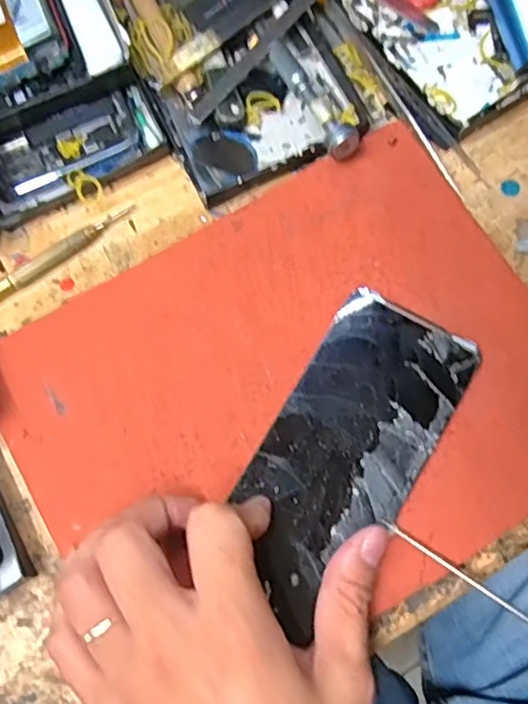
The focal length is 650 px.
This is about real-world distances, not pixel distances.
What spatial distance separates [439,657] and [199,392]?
1.014 feet

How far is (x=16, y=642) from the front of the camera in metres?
0.290

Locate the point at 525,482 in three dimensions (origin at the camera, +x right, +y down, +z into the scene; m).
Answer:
(0.120, 0.060, 0.290)

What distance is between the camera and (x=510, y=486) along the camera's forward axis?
0.290 m

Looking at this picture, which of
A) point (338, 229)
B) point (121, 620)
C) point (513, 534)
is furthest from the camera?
point (338, 229)

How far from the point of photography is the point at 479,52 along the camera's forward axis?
35.3 centimetres

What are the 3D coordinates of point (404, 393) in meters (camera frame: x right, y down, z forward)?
(0.066, 0.020, 0.301)

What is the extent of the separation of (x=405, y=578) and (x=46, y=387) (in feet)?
0.625

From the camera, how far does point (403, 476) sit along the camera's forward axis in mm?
291

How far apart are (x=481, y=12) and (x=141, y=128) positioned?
0.651ft

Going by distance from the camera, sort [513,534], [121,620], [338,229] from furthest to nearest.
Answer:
[338,229], [513,534], [121,620]

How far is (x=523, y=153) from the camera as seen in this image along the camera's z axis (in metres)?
0.339

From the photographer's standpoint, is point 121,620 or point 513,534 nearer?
point 121,620

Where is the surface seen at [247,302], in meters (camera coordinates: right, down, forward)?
(-0.008, -0.024, 0.322)

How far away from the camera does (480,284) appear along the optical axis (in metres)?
0.314

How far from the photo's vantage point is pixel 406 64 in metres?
0.355

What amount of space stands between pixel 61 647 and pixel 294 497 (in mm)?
113

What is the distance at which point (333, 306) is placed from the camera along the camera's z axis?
317 millimetres

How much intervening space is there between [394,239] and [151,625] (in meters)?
0.210

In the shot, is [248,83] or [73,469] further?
[248,83]

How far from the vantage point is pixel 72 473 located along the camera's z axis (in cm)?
30.5

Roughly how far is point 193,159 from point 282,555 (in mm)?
201

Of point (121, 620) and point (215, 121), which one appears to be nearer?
point (121, 620)
